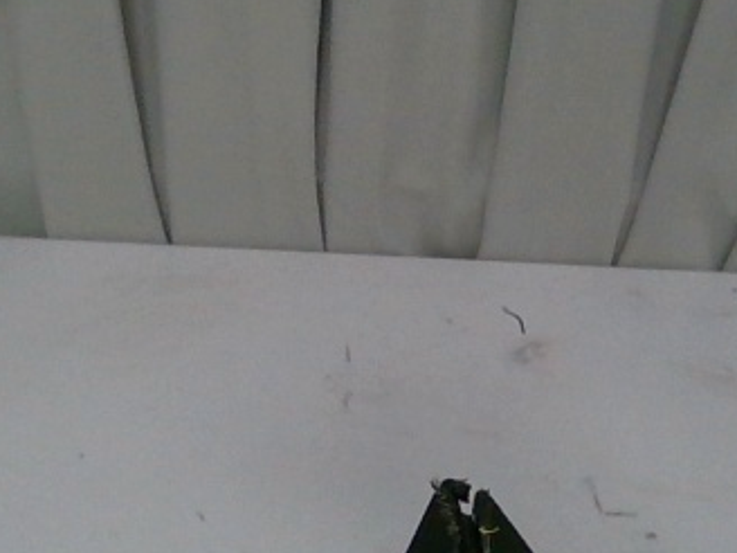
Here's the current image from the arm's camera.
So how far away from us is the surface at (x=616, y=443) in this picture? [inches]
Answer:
About 20.4 in.
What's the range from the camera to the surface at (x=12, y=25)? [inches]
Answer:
About 23.3 in.
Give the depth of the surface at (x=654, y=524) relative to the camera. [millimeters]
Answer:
About 461 mm.
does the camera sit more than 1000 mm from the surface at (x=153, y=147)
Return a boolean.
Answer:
False
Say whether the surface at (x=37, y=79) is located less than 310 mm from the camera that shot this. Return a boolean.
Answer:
False
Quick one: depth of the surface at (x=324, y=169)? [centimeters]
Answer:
About 65.8 cm.
